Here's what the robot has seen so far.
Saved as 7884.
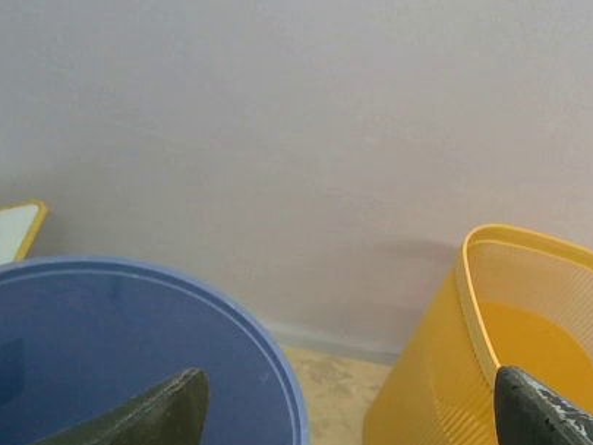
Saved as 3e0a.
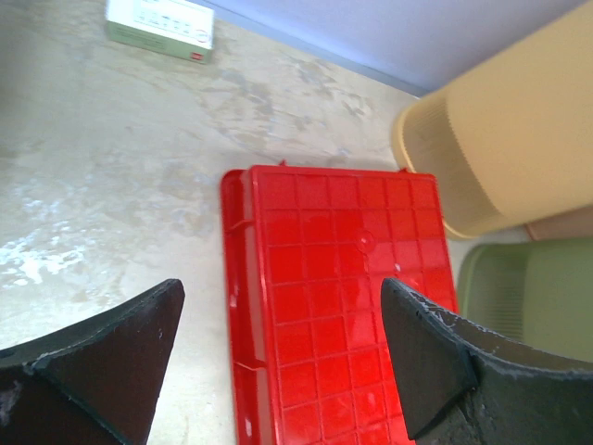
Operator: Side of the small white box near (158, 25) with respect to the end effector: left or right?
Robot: Pretty sure it's left.
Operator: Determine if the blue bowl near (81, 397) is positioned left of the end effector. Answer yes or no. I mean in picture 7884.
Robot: yes
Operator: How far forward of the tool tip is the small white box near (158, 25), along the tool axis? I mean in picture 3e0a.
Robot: 35.6 cm from the fingertips.
